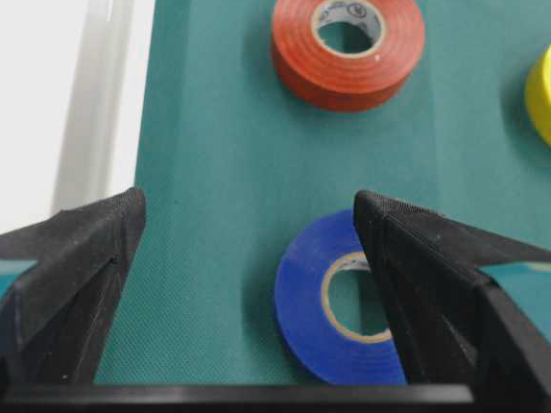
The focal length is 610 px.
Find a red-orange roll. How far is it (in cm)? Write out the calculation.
Position in the image: (334, 81)
Edges: (272, 33), (423, 43)
Size in the image = √((423 − 272)² + (43 − 33)²) = 151 px
Physical size ≈ 7.3 cm
Depth = focal length × physical size / size in the image = 610 × 7.3 / 151 = 29.5 cm
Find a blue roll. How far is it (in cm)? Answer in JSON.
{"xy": [343, 355], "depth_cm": 23.5}
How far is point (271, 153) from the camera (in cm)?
28.8
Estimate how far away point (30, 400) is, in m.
0.090
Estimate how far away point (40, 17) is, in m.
0.309
